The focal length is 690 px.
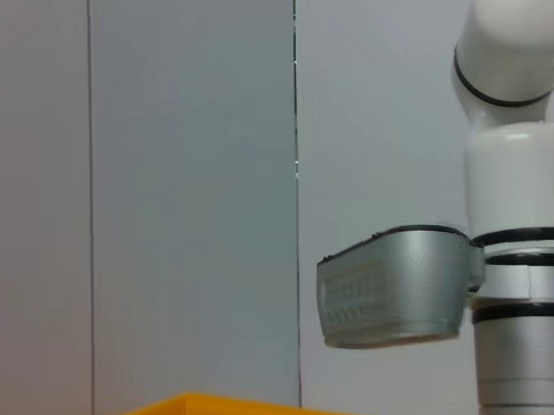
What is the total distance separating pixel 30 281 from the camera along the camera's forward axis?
19.97 inches

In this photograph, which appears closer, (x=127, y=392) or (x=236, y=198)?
(x=127, y=392)

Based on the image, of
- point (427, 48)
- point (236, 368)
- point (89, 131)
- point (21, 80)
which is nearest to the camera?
point (21, 80)

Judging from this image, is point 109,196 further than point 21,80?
Yes

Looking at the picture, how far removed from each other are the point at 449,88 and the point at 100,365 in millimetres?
540

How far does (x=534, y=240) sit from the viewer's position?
0.380m

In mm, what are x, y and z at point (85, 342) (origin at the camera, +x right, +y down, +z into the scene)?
(-155, 110, 557)

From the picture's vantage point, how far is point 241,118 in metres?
0.804

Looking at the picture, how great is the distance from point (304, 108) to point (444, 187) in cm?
21.1

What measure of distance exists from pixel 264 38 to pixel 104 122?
332 millimetres

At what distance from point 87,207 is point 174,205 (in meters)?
0.126

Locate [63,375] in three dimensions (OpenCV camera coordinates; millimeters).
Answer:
(-166, 131, 534)

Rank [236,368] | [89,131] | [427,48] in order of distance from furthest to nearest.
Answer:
1. [427,48]
2. [236,368]
3. [89,131]

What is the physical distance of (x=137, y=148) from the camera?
625mm

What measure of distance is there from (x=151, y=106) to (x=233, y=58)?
0.174 meters

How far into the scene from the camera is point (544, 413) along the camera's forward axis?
0.356 metres

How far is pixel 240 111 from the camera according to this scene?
0.801 m

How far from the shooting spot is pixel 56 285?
1.737 ft

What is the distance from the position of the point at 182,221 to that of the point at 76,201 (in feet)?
0.497

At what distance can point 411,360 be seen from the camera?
875mm

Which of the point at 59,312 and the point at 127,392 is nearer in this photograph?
the point at 59,312

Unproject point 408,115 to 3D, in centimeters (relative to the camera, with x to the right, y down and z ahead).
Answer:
(16.5, -11.6, 88.3)

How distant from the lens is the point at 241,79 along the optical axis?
2.644 feet
